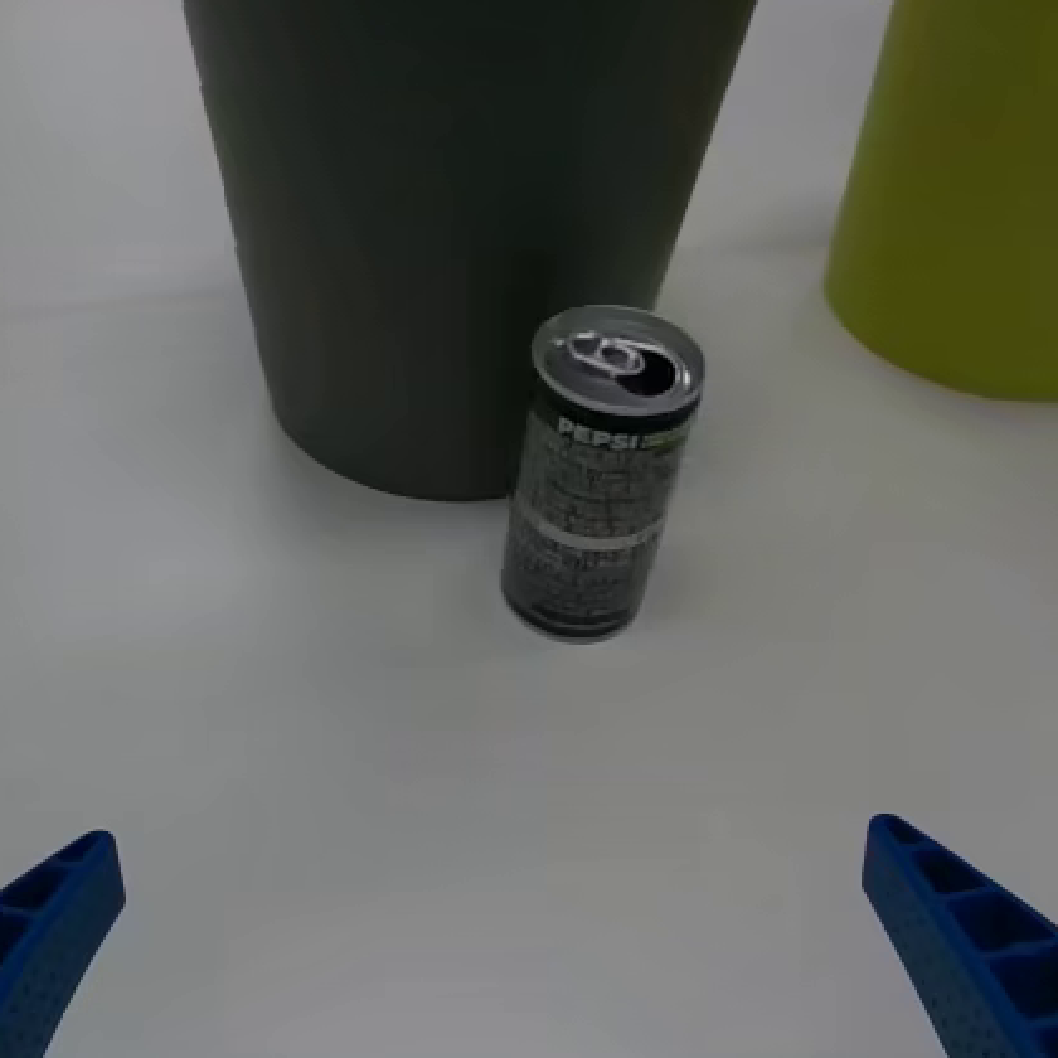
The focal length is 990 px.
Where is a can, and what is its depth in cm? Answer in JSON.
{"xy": [608, 421], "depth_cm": 28.1}
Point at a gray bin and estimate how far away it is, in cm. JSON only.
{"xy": [432, 74], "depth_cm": 26.1}
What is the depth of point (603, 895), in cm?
28.8
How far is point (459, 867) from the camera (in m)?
0.29
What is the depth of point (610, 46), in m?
0.26
